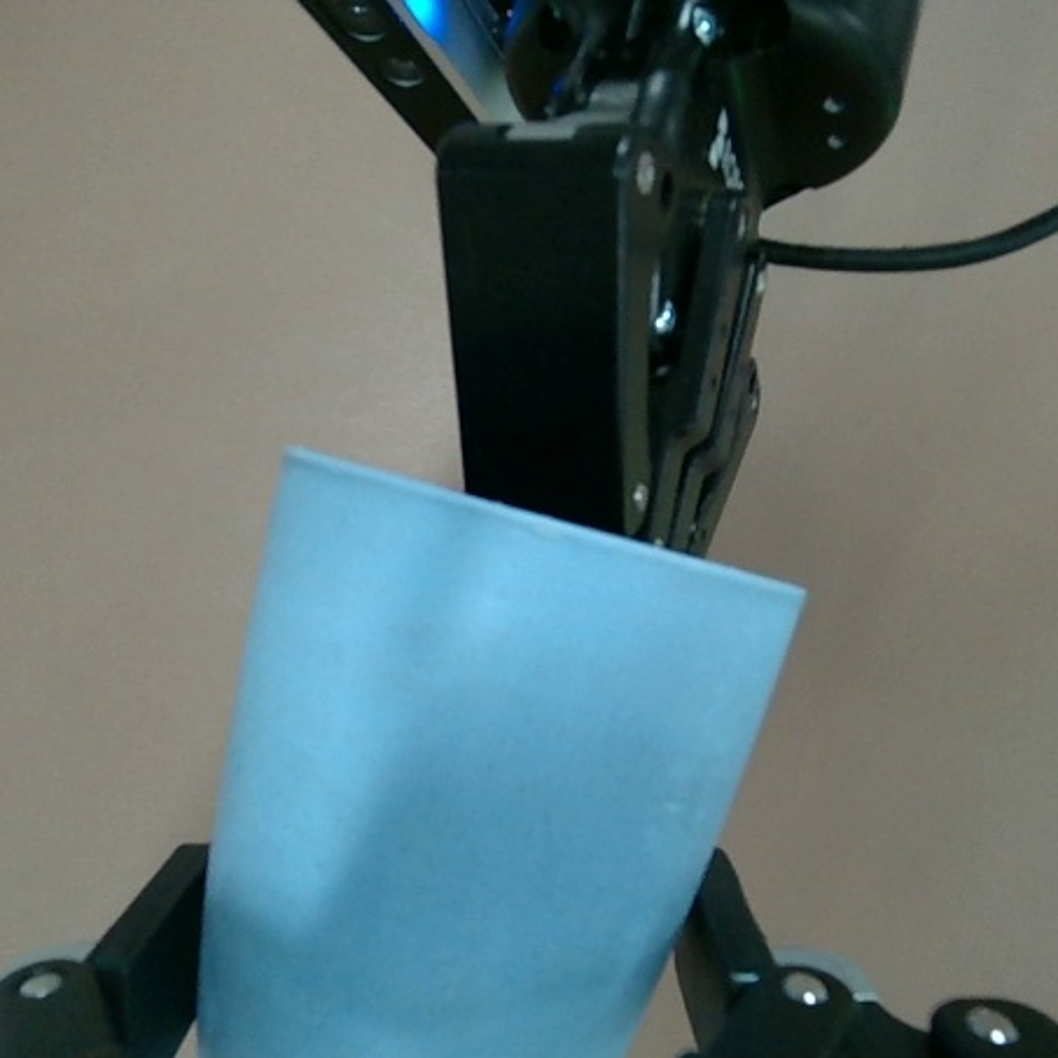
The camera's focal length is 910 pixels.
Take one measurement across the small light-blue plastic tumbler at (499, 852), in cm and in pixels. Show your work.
Physical size ≈ 6.1 cm
Edge pixels: (226, 777), (688, 904)
Size in pixels = sqrt((688 - 226)^2 + (904 - 777)^2) = 479 px
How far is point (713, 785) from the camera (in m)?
0.11
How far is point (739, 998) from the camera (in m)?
0.12
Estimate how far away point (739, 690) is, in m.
0.11
